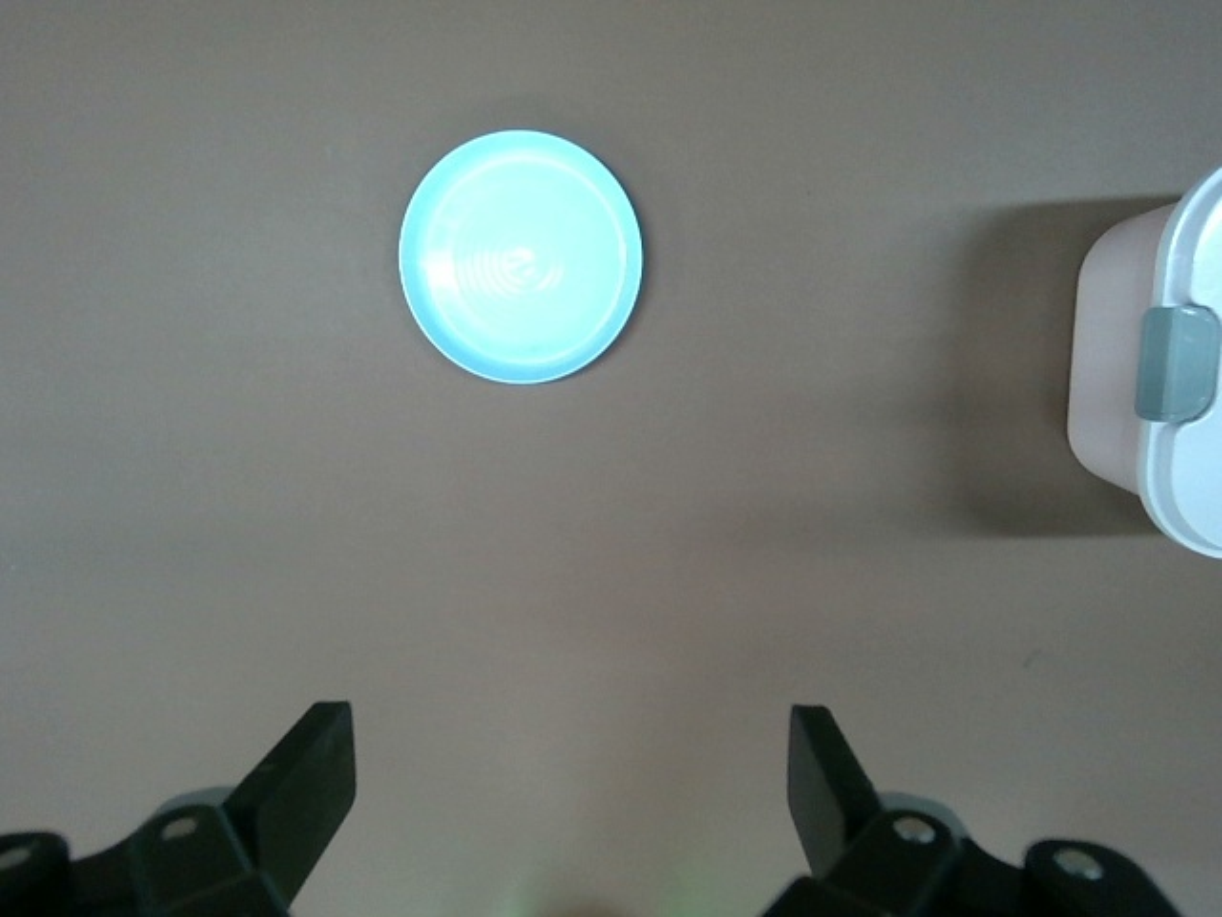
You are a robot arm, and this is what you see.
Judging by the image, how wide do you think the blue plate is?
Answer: Roughly 18.5 cm.
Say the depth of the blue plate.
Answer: Roughly 56.7 cm.
